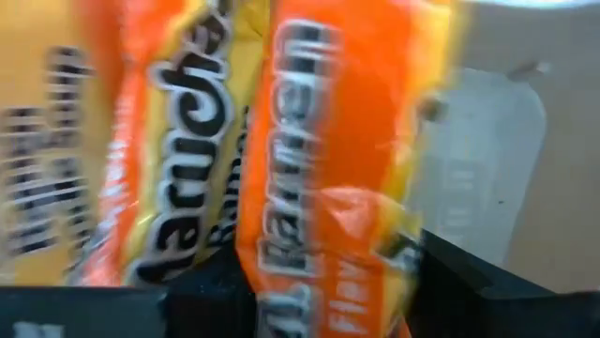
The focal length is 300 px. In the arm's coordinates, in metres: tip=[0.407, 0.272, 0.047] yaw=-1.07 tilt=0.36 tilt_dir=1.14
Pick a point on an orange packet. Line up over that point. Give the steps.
Orange packet: at (327, 169)
Where the gripper would land: (330, 224)
Error right in the image ≈ 0.006 m
Error up in the image ≈ 0.023 m
Image right, in the arm's axes = (cos(yaw), sin(yaw)) = (cos(-1.07), sin(-1.07)) = (0.480, -0.877)
Image up, in the arm's axes = (-sin(yaw), cos(yaw)) = (0.877, 0.480)
Move = error right × image right + error up × image up = 0.006 × (0.480, -0.877) + 0.023 × (0.877, 0.480) = (0.023, 0.006) m
New position = tip + move = (0.407, 0.272) + (0.023, 0.006) = (0.430, 0.278) m
Length of the move = √(0.023² + 0.006²) = 0.024 m
Lined up already (within 0.02 m)? 0.024 ≥ 0.02, so no
